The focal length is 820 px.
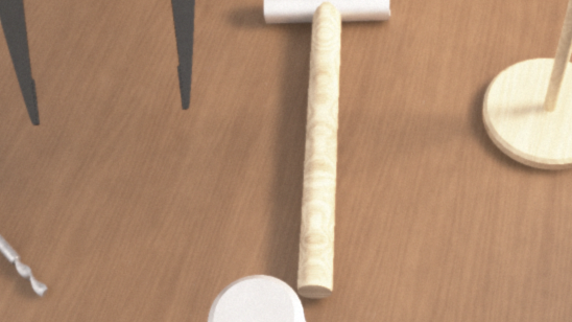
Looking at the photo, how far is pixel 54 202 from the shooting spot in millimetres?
666

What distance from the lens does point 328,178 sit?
2.036 ft

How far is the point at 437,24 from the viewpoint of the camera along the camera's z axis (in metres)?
0.718

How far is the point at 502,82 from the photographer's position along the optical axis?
0.660 meters

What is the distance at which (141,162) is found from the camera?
2.219ft

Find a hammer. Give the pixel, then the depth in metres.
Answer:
(322, 116), 0.649 metres

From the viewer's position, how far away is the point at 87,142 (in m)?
0.694

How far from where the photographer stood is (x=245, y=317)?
0.450m

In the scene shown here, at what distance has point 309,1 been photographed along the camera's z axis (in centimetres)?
71.5

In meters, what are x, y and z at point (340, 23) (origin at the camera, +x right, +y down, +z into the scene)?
(0.048, -0.120, 0.714)
